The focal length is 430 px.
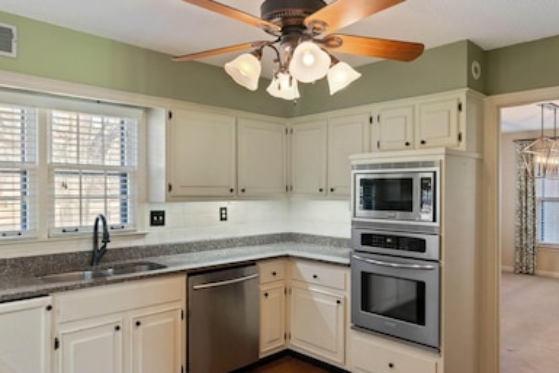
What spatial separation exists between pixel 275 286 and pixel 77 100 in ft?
6.66

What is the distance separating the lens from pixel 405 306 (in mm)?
2869

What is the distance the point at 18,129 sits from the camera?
9.55 ft

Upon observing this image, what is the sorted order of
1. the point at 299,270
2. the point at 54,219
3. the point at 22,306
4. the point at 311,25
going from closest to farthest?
the point at 311,25 → the point at 22,306 → the point at 54,219 → the point at 299,270

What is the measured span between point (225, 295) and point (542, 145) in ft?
15.8

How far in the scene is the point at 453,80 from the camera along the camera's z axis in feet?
9.79

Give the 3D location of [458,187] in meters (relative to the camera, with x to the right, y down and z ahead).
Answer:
(1.20, 0.01, 2.82)

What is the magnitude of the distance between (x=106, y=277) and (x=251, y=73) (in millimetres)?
1590

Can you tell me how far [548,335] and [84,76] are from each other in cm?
471

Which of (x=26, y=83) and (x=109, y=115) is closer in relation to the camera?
(x=26, y=83)

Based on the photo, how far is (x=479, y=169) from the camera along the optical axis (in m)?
3.07

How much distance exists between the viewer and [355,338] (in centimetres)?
318

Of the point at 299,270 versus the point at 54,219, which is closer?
the point at 54,219

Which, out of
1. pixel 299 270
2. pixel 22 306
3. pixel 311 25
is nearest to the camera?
pixel 311 25

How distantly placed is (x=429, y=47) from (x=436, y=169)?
3.23 feet

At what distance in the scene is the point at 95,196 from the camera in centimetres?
322

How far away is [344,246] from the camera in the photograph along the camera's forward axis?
3965mm

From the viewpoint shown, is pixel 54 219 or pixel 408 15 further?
pixel 54 219

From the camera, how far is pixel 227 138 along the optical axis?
12.3 feet

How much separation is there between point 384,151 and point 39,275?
2.53 meters

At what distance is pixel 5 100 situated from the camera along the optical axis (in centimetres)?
281

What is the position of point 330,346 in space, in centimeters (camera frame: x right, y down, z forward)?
(41, 126, 335)

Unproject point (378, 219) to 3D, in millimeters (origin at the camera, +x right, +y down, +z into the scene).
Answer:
(709, 239, 3025)
